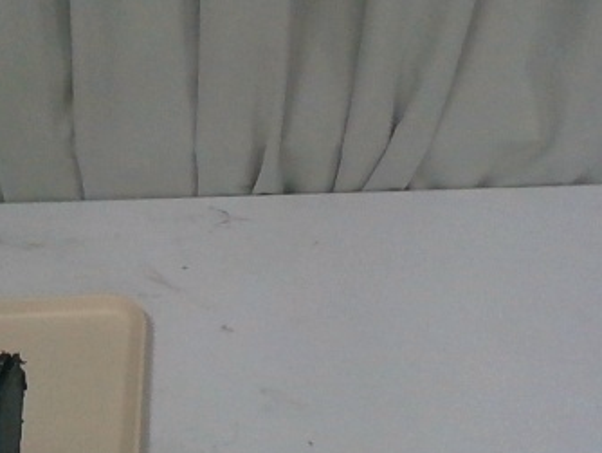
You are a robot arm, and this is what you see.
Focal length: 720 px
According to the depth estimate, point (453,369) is 19.1 in from the camera.
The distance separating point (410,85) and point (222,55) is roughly 6.1 in.
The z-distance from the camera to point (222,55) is 21.3 in.
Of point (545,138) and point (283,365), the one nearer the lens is point (283,365).
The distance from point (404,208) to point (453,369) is 7.8 in.
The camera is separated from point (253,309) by 20.6 in.
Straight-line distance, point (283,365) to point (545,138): 13.0 in.
